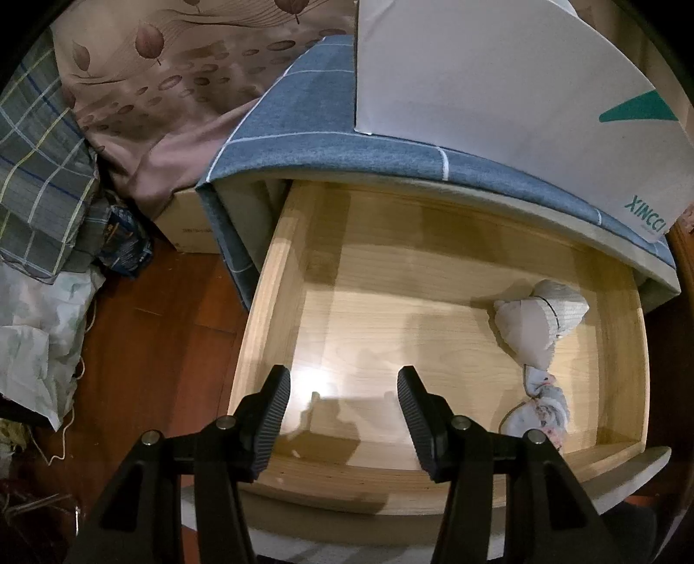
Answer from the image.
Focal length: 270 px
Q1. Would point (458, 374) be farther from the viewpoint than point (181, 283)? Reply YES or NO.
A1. NO.

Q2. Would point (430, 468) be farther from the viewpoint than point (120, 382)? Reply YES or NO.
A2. NO.

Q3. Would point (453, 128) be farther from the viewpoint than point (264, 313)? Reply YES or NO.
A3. NO.

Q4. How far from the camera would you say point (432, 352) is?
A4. Roughly 22.0 cm.

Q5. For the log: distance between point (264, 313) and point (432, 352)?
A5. Roughly 14.5 cm.

